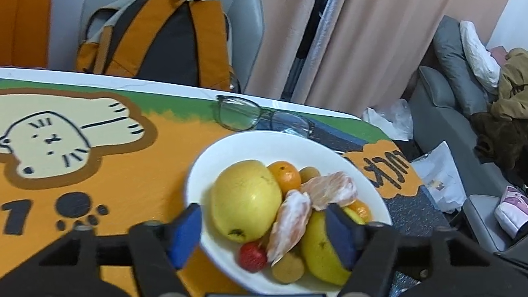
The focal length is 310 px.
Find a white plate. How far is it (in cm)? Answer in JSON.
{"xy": [268, 147], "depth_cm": 34.6}
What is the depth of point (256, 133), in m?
0.345
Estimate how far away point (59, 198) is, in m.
0.246
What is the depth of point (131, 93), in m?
0.409
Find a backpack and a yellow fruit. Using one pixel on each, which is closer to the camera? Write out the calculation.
Backpack: pixel (158, 37), depth ~ 62.7 cm
Yellow fruit: pixel (245, 193), depth ~ 24.5 cm
Depths: 24.5 < 62.7
Answer: yellow fruit
